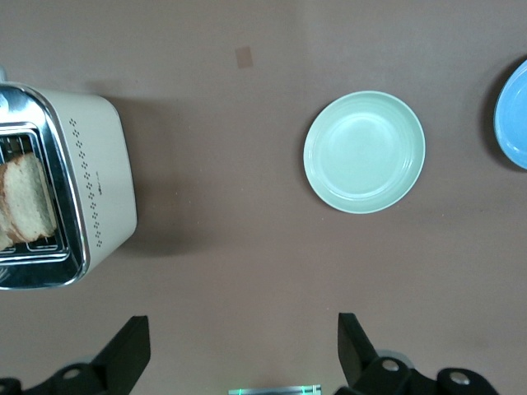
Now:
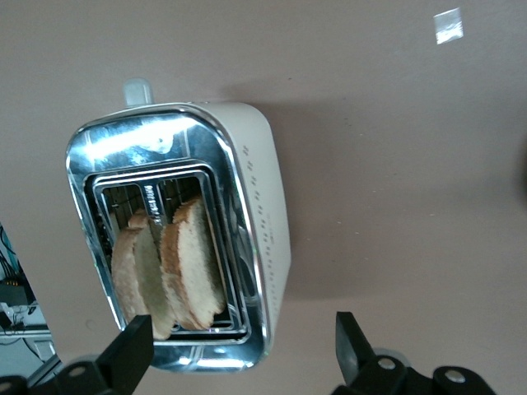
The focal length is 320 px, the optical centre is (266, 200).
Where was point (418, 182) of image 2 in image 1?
[231, 165]
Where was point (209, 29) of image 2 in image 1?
[73, 35]
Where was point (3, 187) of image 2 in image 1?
out of view
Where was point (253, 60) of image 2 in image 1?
[108, 64]
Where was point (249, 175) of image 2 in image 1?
[72, 139]
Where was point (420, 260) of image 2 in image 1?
[236, 224]
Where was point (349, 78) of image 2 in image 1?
[180, 85]
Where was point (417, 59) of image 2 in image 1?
[225, 77]
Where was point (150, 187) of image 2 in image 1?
out of view
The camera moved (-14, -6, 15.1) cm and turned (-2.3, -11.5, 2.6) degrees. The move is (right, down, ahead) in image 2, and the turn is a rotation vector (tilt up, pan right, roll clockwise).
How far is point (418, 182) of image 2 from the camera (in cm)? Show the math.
Match in image 1: (231, 165)
Lens distortion: small
Corrected for the turn = (231, 165) rotated by (2.3, 11.5, -2.6) degrees = (294, 152)
Disparity in x = 294 - 418 = -124 px
Pixels from centre = 294 - 266 = 28 px
Depth = (focal length * move right - pixels from centre * move ahead) / disparity = (320 * (-14) - 28 * 15.1) / (-124) = (-4480 - 422.8) / (-124) = -4902.8 / (-124) = 39.5 cm
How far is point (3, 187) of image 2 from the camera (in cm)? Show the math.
Match in image 1: out of view, so can't triangulate
Depth ≈ 50.2 cm
